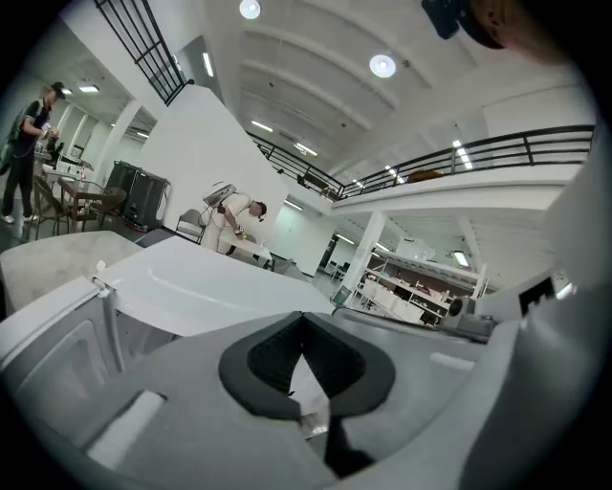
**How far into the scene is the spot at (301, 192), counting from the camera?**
About 486.4 centimeters from the camera.

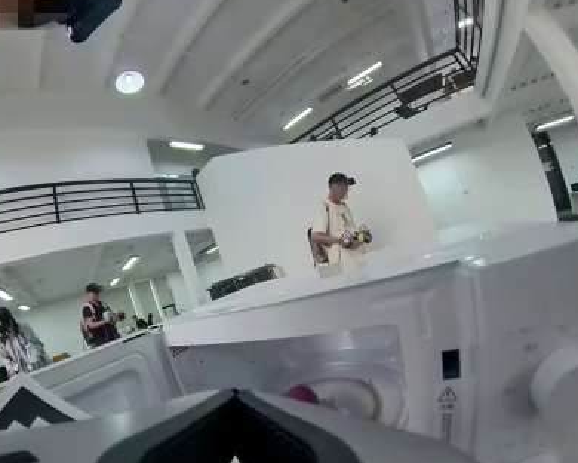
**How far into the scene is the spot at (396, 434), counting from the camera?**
About 5.6 centimeters from the camera.

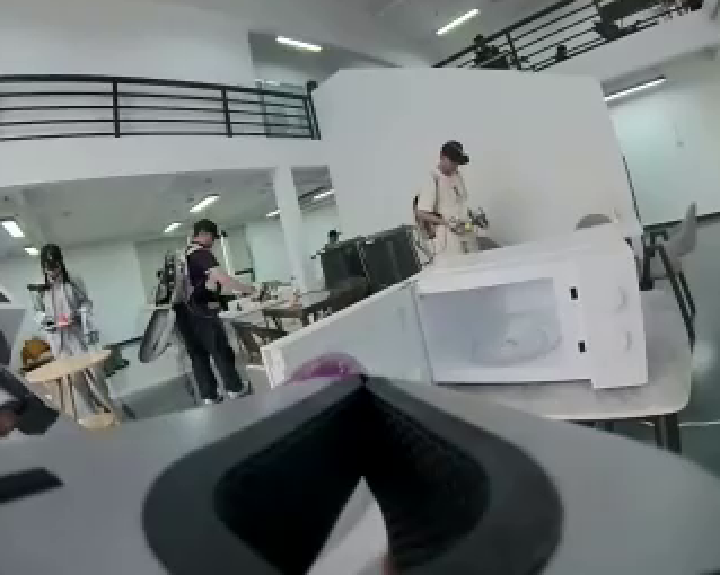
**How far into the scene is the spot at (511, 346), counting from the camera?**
About 71.6 centimeters from the camera.

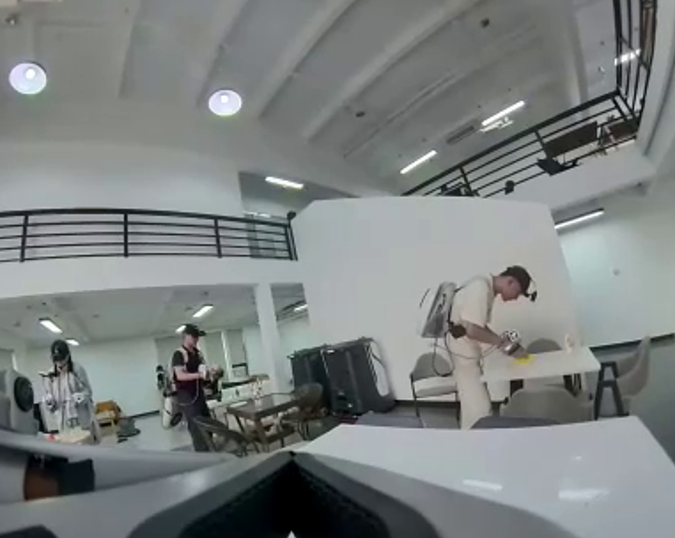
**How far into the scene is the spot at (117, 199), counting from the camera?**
About 338.7 centimeters from the camera.

